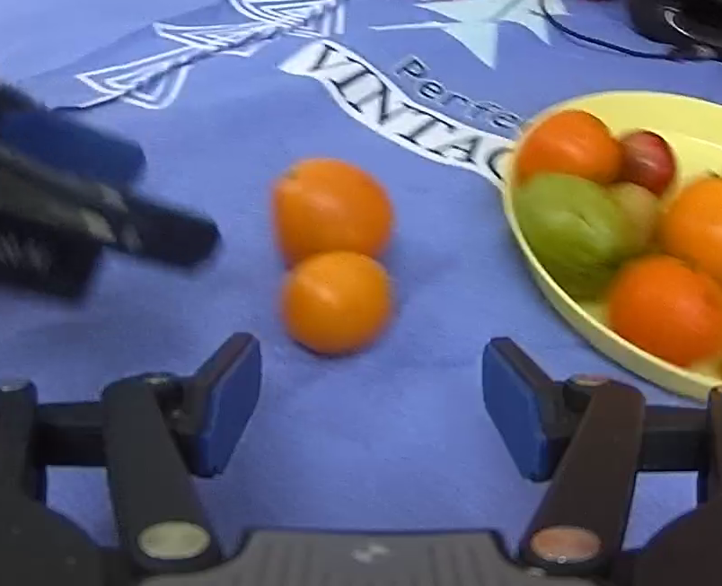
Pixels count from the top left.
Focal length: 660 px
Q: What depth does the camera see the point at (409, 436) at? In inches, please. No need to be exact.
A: Roughly 7 in from the viewpoint.
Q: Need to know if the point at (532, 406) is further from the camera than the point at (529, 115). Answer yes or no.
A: No.
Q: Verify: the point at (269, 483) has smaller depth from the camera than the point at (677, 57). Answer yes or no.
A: Yes.
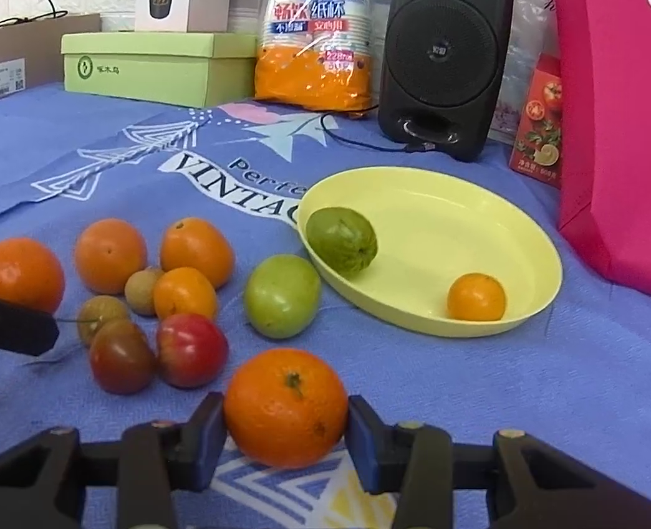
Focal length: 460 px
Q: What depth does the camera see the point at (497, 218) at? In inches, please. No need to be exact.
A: Roughly 14 in from the viewpoint.
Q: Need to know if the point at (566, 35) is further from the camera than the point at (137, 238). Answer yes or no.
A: Yes.
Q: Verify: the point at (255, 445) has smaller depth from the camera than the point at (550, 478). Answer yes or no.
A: No.
